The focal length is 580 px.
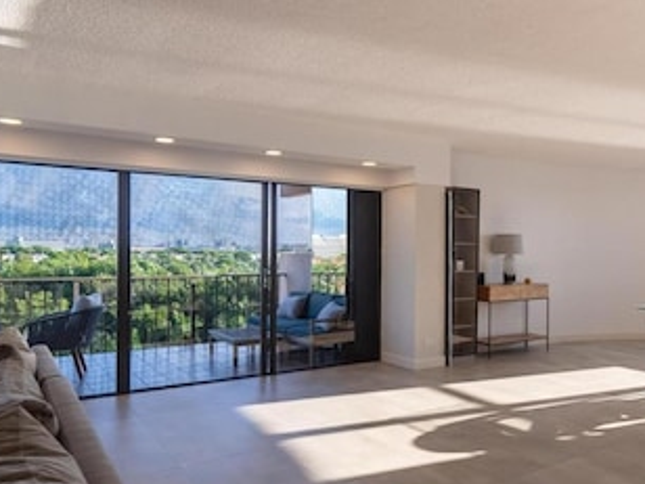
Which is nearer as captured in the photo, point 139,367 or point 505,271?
point 139,367

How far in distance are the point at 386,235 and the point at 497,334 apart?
204 cm

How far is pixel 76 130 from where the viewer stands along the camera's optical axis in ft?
15.6

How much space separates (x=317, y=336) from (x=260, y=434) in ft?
7.13

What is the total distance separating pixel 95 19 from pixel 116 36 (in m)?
0.22

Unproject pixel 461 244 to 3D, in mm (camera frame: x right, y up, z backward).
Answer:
(1668, -31, -6607)

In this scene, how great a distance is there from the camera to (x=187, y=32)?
3.31 metres

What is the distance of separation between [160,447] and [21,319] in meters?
1.90

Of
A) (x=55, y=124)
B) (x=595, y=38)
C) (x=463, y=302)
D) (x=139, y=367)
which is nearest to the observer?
(x=595, y=38)

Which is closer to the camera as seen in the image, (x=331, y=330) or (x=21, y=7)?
(x=21, y=7)

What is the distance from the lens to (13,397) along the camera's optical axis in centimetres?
198

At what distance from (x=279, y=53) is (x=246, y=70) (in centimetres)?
43

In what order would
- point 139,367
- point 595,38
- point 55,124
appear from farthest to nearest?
point 139,367 > point 55,124 > point 595,38

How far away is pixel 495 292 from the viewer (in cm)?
665

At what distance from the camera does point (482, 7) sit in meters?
2.74

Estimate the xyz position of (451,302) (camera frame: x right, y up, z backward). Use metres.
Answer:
(1.47, -0.69, -6.30)

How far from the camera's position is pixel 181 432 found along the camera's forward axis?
13.8 feet

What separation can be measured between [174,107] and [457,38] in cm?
246

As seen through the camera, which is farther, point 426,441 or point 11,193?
point 11,193

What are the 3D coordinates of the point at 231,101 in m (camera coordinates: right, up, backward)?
(-0.68, 1.11, -4.79)

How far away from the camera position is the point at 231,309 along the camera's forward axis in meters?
5.79

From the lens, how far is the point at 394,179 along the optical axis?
6276 millimetres

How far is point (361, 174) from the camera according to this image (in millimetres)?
6260
